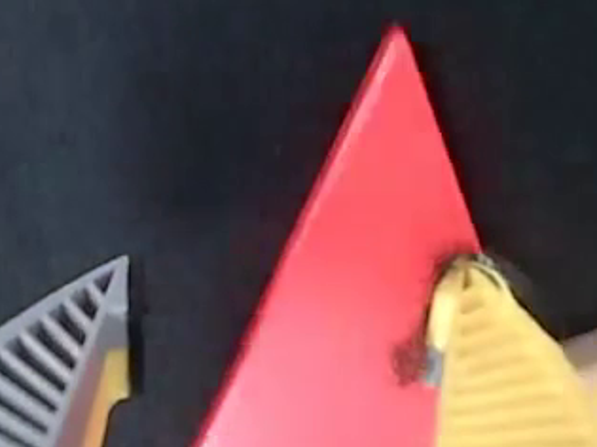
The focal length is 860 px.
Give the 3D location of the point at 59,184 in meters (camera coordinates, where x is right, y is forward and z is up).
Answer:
(-0.034, 0.119, 0.005)

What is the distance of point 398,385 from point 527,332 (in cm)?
1.9

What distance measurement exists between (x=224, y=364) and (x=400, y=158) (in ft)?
0.133

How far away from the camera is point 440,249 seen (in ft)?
0.380

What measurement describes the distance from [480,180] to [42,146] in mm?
60

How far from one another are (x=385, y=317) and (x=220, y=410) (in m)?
0.027

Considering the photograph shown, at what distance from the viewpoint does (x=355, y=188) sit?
11.3 centimetres

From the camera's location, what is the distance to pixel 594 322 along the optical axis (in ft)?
0.413

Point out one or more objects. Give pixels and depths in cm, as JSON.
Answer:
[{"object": "red triangle", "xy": [325, 393], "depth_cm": 12.0}]

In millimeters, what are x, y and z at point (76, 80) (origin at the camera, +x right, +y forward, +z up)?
(-30, 115, 20)

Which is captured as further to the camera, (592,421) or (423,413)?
(423,413)

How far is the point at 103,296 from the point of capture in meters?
0.116

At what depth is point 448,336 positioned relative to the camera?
4.66 inches

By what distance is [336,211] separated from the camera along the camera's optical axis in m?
0.114

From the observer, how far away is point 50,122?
11.7 centimetres

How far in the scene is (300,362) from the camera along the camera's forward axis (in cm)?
11.9

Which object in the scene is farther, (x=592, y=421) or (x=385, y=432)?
(x=385, y=432)
